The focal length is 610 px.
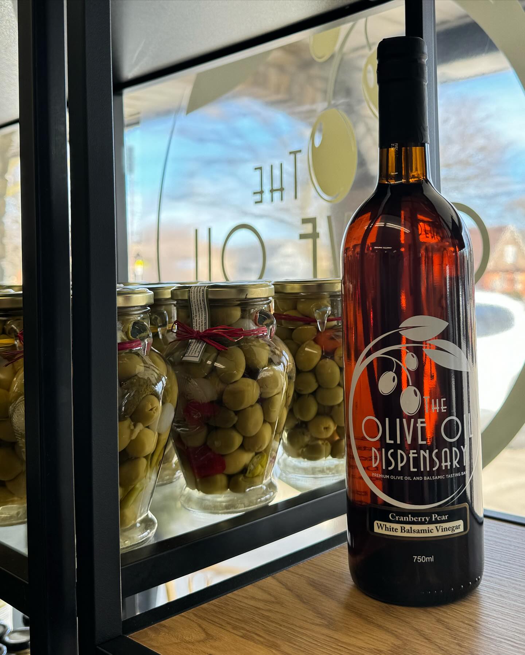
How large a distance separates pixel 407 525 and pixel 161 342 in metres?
0.24

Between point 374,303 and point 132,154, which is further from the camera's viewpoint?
point 132,154

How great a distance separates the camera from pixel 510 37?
0.65 m

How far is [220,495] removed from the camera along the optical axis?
451 mm

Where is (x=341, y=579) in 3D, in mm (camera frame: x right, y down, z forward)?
(50, 157, 383)

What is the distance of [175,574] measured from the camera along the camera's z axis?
1.22 ft

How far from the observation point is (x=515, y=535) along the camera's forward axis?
453 millimetres

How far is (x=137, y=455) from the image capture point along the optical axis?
391 millimetres

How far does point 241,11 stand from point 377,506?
1.70 feet

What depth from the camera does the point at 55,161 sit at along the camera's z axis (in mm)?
324

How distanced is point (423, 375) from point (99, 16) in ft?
0.84

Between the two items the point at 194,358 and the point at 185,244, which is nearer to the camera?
the point at 194,358

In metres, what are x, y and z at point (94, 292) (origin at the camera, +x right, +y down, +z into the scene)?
(-0.09, -0.02, 0.31)

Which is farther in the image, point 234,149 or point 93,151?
point 234,149

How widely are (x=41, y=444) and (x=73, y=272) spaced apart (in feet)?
0.31

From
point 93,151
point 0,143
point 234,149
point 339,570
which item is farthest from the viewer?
point 234,149

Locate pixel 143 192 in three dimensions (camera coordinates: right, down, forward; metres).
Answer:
(-0.19, -0.22, 1.00)

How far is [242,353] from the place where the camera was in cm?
43

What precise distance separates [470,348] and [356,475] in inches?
3.8

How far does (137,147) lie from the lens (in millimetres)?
1009

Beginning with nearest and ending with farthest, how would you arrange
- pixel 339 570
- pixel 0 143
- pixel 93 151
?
1. pixel 93 151
2. pixel 339 570
3. pixel 0 143

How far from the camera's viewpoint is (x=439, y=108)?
0.73 m

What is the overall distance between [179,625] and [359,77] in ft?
2.17
